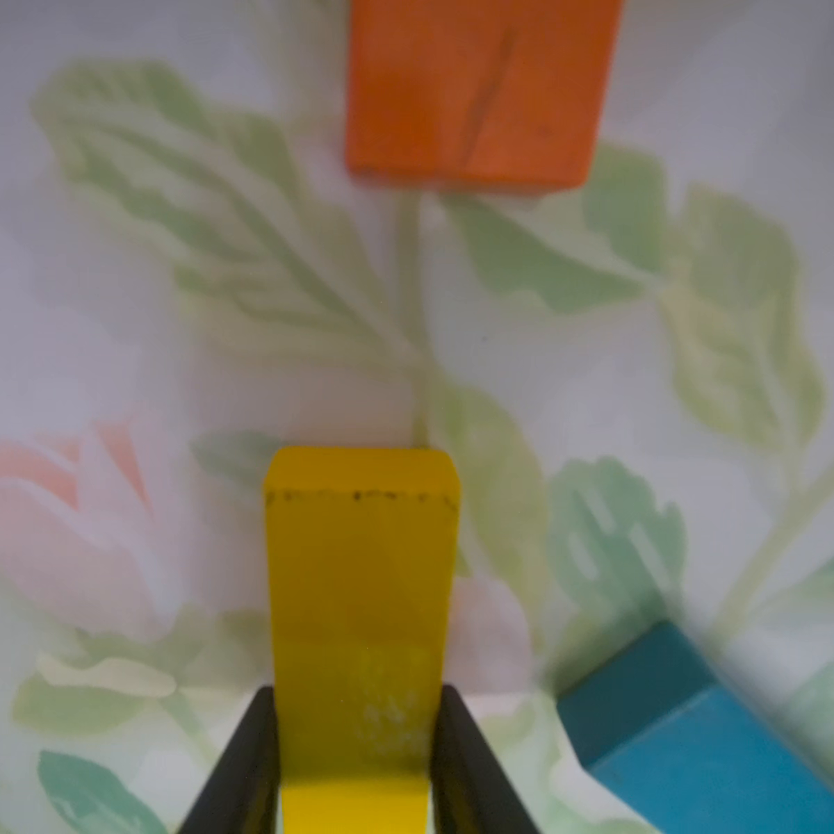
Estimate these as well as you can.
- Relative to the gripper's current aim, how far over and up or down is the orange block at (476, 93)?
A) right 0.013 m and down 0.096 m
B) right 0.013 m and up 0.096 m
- B) right 0.013 m and up 0.096 m
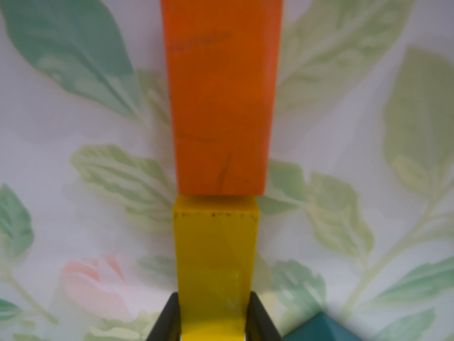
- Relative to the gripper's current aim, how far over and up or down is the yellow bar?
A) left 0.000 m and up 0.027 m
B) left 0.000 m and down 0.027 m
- A) left 0.000 m and up 0.027 m
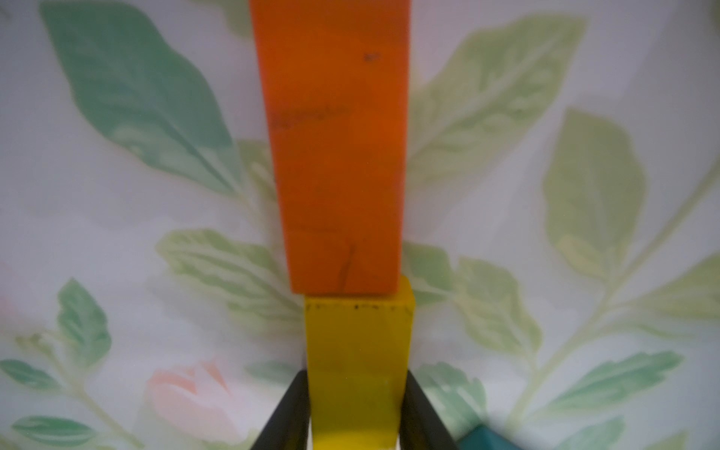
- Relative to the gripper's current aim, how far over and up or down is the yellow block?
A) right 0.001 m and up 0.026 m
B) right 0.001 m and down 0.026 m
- A) right 0.001 m and up 0.026 m
